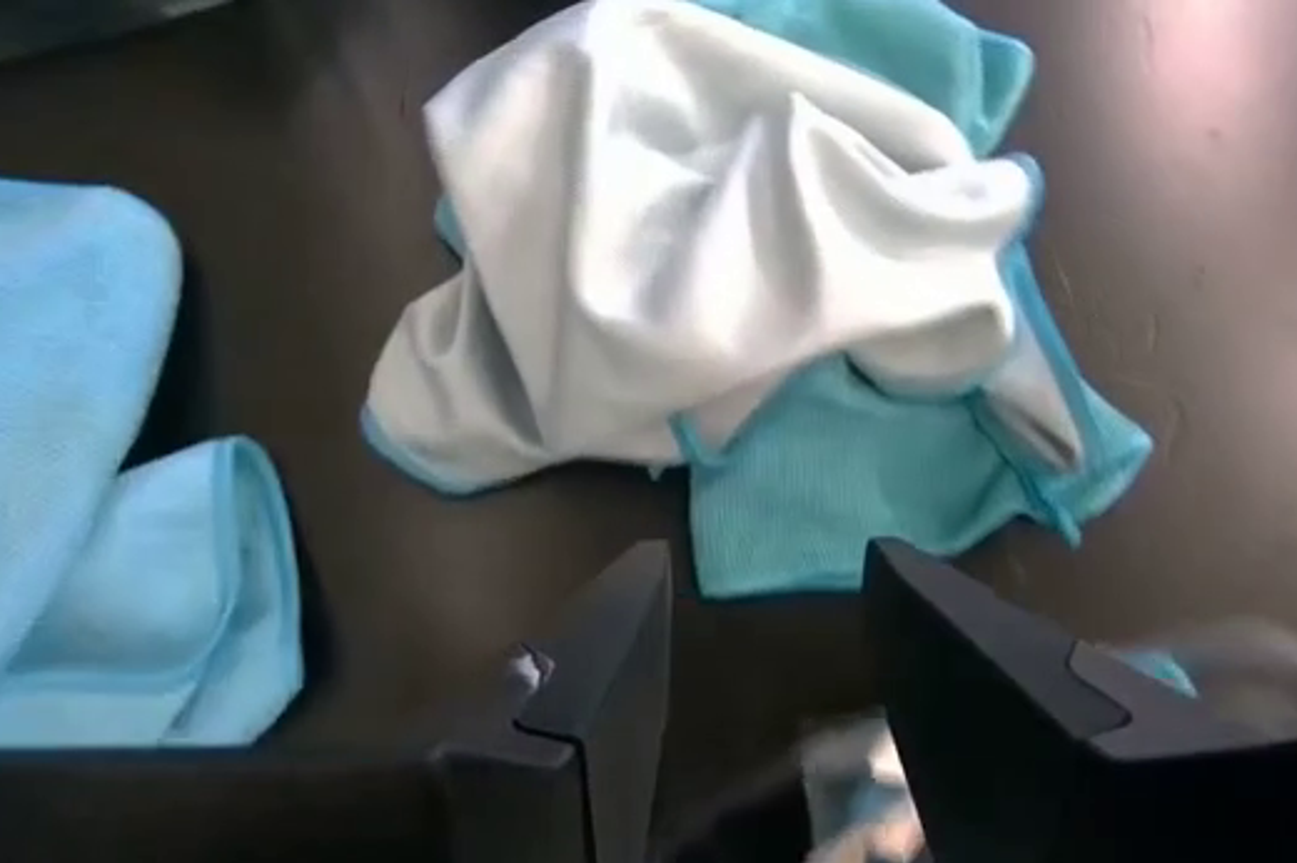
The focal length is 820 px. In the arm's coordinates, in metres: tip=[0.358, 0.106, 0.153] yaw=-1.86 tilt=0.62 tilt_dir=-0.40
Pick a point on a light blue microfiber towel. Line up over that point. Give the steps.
Light blue microfiber towel: at (108, 589)
Spot straight below the gripper: (706, 624)
Gap right in the picture ~ -0.160 m
Gap up in the picture ~ 0.006 m
Picture right, in the arm's axes = (cos(yaw), sin(yaw)) = (cos(-1.86), sin(-1.86)) = (-0.285, -0.958)
Picture up, in the arm's axes = (-sin(yaw), cos(yaw)) = (0.958, -0.285)
Move = gap right * picture right + gap up * picture up = -0.160 * (-0.285, -0.958) + 0.006 * (0.958, -0.285) = (0.051, 0.152) m
New position = tip + move = (0.358, 0.106) + (0.051, 0.152) = (0.409, 0.258) m
Distance to move = sqrt(0.051**2 + 0.152**2) = 0.160 m
Already lined up (within 0.02 m)? 0.160 >= 0.02, so no
